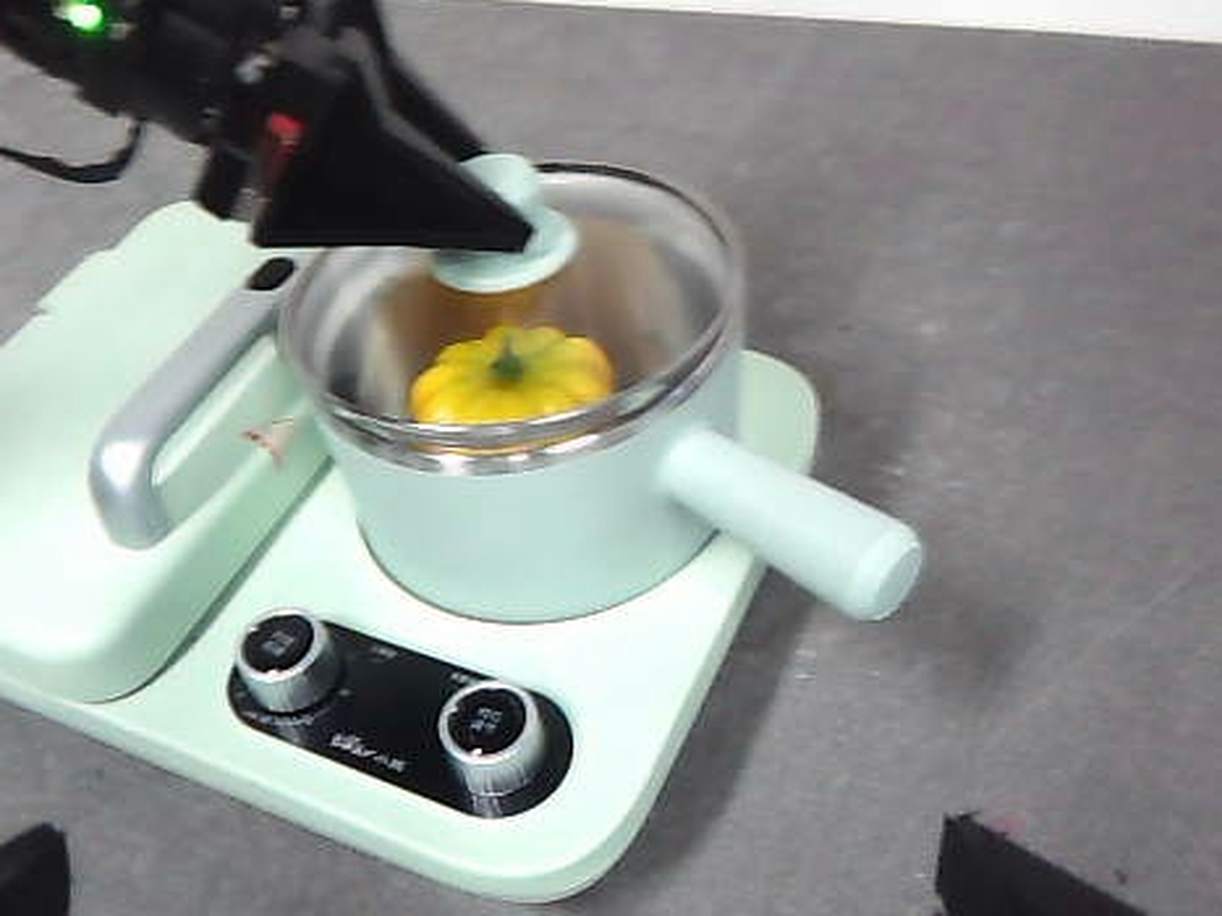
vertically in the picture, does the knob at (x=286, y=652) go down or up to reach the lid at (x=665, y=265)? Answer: up
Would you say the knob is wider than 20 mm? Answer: yep
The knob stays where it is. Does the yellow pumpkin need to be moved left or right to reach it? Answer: left
